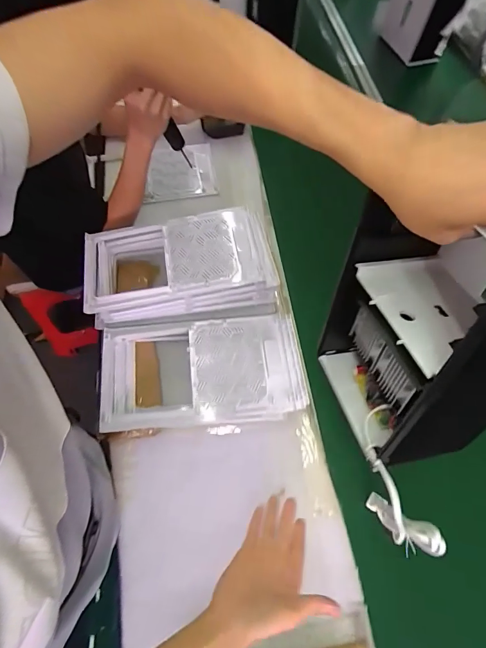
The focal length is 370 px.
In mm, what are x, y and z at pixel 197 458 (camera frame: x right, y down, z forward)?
(-87, 257, 706)

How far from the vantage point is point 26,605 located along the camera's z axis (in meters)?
0.248

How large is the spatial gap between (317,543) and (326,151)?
2.018ft

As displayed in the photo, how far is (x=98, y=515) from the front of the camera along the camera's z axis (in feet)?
1.555

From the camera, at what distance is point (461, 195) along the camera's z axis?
10.16 inches

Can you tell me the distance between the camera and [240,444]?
712mm

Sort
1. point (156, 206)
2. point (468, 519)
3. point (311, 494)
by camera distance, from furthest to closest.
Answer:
point (156, 206), point (468, 519), point (311, 494)

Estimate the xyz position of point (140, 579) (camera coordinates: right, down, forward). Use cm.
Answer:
(-16.7, 41.6, 60.3)

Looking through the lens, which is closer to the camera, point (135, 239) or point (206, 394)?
point (206, 394)

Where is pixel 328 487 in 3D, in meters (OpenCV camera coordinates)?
(0.157, 0.301, 0.681)

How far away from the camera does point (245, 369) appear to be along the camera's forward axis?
705mm

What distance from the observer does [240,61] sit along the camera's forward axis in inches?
10.79

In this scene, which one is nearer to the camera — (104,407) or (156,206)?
(104,407)

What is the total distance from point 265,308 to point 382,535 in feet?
1.988

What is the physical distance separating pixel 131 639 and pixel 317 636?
0.930 ft

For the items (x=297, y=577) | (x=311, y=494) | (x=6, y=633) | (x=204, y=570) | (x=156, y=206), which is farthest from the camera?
(x=156, y=206)

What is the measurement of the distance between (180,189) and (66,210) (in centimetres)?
30.3

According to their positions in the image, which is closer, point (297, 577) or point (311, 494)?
point (297, 577)

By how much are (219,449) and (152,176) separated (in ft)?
2.480

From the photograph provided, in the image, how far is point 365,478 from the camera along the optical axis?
0.929 m

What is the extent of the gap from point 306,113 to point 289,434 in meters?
0.582

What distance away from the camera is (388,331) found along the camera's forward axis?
0.433 m

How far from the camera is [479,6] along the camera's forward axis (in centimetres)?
123.0
